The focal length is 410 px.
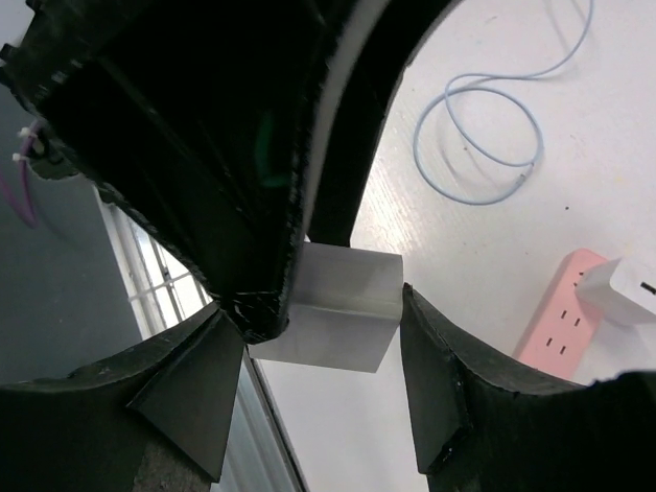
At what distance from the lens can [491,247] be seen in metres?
0.403

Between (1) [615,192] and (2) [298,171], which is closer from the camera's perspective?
(2) [298,171]

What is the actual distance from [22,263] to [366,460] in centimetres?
41.8

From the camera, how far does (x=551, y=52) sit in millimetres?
438

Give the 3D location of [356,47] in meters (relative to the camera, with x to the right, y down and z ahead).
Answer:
(0.005, -0.037, 0.075)

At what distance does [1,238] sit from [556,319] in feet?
1.904

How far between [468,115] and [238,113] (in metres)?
0.407

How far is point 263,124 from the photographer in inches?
3.19

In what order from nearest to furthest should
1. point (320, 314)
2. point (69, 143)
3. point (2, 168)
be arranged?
1. point (69, 143)
2. point (320, 314)
3. point (2, 168)

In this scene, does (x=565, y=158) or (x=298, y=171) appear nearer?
(x=298, y=171)

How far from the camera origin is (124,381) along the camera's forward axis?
68 mm

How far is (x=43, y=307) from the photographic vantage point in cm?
44.0

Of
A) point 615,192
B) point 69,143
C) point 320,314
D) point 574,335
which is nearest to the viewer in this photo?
point 69,143

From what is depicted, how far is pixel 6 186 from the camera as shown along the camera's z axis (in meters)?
0.475

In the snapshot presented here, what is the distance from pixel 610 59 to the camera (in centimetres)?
42.9

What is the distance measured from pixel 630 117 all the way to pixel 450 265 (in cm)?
24.5

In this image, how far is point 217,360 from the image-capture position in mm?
111

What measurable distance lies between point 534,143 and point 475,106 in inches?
2.86

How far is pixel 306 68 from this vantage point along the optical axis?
0.072 m

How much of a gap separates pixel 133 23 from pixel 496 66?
0.461 metres

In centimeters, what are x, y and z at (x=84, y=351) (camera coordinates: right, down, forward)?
(-25.1, 10.9, 42.5)

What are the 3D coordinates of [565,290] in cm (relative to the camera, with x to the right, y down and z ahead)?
(21.3, 4.0, 36.0)

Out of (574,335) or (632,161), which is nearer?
(574,335)
